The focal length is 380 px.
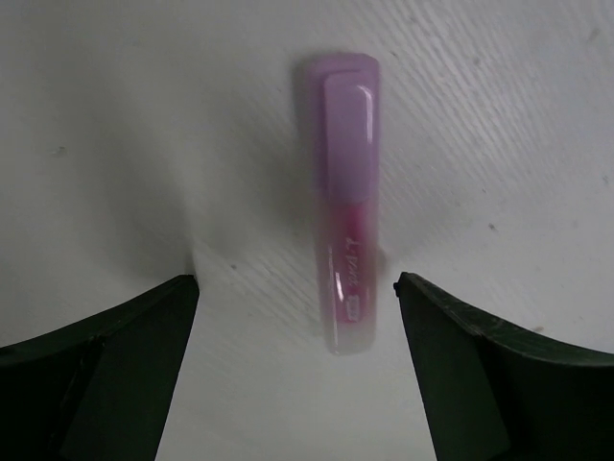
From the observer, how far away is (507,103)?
135 millimetres

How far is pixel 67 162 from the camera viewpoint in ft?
0.410

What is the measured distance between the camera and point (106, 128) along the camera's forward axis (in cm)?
12.2

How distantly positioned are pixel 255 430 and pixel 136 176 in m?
0.147

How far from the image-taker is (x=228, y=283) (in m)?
0.155

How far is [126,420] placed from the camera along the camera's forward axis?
0.092 m

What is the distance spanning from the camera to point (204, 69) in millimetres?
117

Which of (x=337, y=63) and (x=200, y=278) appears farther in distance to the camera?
(x=200, y=278)

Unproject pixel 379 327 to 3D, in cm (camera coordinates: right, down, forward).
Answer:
(3.3, 4.3, 17.7)

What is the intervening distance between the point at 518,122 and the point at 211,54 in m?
0.111

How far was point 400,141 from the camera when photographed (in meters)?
0.136

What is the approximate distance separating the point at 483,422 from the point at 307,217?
91mm

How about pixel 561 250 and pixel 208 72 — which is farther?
pixel 561 250

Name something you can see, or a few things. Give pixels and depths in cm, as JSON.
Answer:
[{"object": "chunky purple plastic highlighter", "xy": [347, 202], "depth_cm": 13.5}]

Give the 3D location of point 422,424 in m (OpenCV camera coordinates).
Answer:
(0.065, 0.109, 0.216)

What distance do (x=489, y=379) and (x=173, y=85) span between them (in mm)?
118

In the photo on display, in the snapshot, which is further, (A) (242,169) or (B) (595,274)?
(B) (595,274)

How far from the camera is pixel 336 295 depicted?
0.518ft
